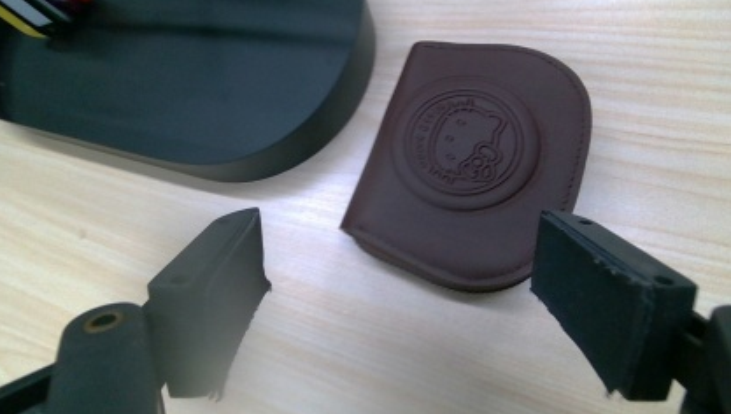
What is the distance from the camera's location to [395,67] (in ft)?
0.677

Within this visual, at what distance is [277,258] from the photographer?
0.636 feet

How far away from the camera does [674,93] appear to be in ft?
0.561

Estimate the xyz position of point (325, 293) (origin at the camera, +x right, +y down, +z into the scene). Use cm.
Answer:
(-1.9, 4.2, 18.4)

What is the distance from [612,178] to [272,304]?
0.168 meters

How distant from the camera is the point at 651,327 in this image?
6.2 centimetres

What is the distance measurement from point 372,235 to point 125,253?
15.1 cm

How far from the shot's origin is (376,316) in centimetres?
17.6

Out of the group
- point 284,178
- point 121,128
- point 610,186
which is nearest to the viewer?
point 610,186

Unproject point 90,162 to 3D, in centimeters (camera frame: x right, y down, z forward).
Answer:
(-17.4, -2.8, 23.8)

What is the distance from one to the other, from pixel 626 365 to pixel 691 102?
161 mm

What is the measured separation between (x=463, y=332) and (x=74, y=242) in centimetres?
22.7

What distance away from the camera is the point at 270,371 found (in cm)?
18.1

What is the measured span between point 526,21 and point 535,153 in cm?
8.7

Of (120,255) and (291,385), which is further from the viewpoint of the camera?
(120,255)

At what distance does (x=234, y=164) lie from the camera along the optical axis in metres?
0.184

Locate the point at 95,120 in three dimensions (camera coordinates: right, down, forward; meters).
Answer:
(-0.176, -0.056, 0.245)

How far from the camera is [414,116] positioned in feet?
0.548

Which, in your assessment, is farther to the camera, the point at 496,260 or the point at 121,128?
the point at 121,128

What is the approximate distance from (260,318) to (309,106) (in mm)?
115

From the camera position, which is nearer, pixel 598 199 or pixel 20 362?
pixel 598 199

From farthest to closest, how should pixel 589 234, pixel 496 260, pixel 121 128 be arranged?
pixel 121 128
pixel 496 260
pixel 589 234

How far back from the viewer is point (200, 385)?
2.71 inches
